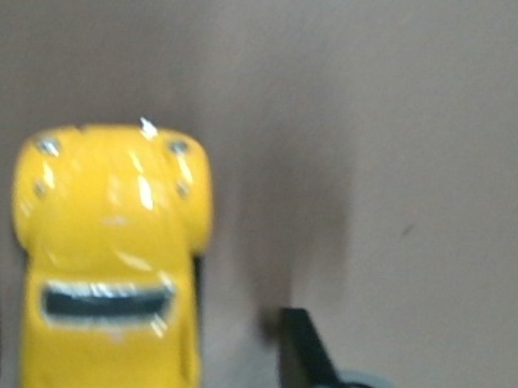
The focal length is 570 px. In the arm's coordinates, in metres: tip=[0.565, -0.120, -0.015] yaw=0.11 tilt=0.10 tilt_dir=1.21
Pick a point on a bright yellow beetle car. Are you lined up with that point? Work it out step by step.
Bright yellow beetle car: pixel (110, 294)
Going straight down, the gripper lands at: (142, 326)
Error right in the picture ≈ -0.005 m
Error up in the picture ≈ 0.026 m
Picture right, in the arm's axes = (cos(yaw), sin(yaw)) = (cos(0.11), sin(0.11)) = (0.994, 0.110)
Picture up, in the arm's axes = (-sin(yaw), cos(yaw)) = (-0.110, 0.994)
Move = error right × picture right + error up × picture up = -0.005 × (0.994, 0.110) + 0.026 × (-0.110, 0.994) = (-0.008, 0.025) m
Target = tip + move = (0.565, -0.120) + (-0.008, 0.025) = (0.557, -0.095) m
Distance to move = √((-0.008)² + 0.025²) = 0.026 m
Lined up (within 0.02 m)? 0.026 ≥ 0.02, so no
